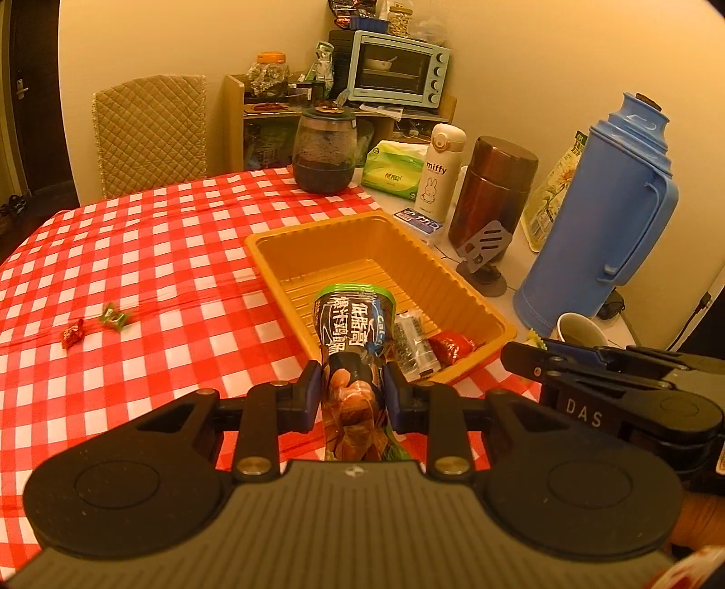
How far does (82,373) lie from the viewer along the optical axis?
28.0 cm

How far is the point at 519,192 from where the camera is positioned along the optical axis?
47.1 centimetres

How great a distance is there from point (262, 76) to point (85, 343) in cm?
111.6

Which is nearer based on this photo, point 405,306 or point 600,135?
point 600,135

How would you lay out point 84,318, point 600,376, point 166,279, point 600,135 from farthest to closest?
point 166,279 > point 84,318 > point 600,135 > point 600,376

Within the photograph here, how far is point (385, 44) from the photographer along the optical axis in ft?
3.390

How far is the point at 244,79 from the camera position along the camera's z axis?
1.096 meters

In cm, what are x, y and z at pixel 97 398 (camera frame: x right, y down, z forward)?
(-26.7, 11.7, 26.4)

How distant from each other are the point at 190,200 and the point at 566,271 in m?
0.636

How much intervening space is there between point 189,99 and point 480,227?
1.056 m

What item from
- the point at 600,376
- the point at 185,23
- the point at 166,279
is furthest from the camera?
the point at 185,23

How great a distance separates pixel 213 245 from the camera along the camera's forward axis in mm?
482

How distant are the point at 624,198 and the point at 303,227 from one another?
0.395 meters

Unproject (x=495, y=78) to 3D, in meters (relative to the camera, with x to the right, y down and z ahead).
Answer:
(0.535, -0.782, 1.016)

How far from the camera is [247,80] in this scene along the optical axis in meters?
1.096

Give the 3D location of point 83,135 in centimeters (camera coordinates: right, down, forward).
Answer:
(-110.2, -61.8, 95.0)

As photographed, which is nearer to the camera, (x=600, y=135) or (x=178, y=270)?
(x=600, y=135)

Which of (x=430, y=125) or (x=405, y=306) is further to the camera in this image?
(x=430, y=125)

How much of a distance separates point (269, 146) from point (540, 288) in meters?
1.296

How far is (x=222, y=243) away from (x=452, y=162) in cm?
40.6

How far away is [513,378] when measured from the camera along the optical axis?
36.2 centimetres

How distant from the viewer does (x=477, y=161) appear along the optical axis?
19.00 inches

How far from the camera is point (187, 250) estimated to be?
18.30 inches
